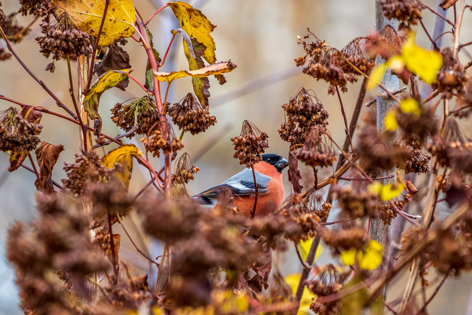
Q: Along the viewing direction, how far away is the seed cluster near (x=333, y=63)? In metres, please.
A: ~0.801 m
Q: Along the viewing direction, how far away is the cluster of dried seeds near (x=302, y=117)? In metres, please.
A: ~0.845 m
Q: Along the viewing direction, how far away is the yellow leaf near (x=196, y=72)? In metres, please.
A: ~0.737 m
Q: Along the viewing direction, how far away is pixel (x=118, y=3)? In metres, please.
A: ~0.824 m
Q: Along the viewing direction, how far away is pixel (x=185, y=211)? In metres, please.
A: ~0.585 m
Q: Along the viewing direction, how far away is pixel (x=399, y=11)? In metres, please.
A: ~0.714 m
